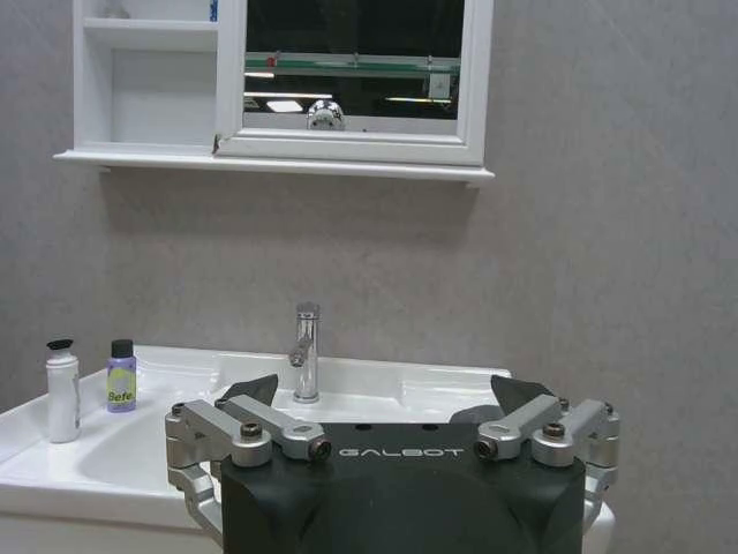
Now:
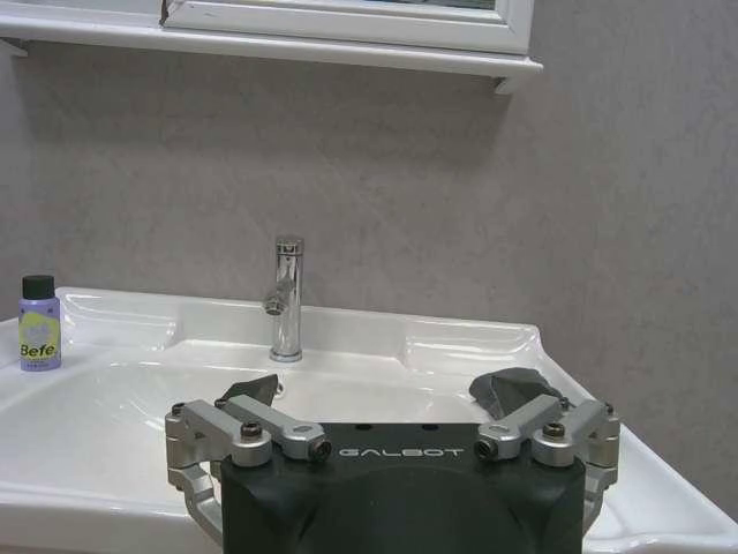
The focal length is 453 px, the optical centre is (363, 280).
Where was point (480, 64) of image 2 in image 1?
[447, 174]
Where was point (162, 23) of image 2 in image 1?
[213, 153]
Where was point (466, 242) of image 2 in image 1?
[448, 303]
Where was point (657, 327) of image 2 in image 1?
[611, 369]
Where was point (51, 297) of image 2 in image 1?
[130, 355]
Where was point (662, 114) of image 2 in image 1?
[599, 199]
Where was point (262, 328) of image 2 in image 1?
[287, 376]
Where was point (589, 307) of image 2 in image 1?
[553, 353]
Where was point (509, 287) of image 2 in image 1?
[485, 339]
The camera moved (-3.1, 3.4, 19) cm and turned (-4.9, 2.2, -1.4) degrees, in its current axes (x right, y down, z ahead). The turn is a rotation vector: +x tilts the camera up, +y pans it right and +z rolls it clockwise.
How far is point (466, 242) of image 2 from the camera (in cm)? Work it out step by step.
Same point in image 1: (448, 303)
Lens distortion: small
With the camera's turn undone = (448, 303) rotated by (4.9, -2.2, 1.4) degrees = (430, 266)
Parallax in x = 430 − 466 = -36 px
Pixels from centre = 430 − 363 = 67 px
Depth = (focal length × move right − pixels from centre × move ahead) / parallax = (453 × (-3.1) − 67 × 19) / (-36) = (-1404.3 − 1273) / (-36) = -2677.3 / (-36) = 74.4 cm
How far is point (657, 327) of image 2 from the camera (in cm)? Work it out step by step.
Same point in image 1: (611, 369)
Lens distortion: small
With the camera's turn undone = (611, 369) rotated by (4.9, -2.2, 1.4) degrees = (584, 334)
Parallax in x = 584 − 657 = -73 px
Pixels from centre = 584 − 363 = 221 px
Depth = (focal length × move right − pixels from centre × move ahead) / parallax = (453 × (-3.1) − 221 × 19) / (-73) = (-1404.3 − 4199) / (-73) = -5603.3 / (-73) = 76.8 cm
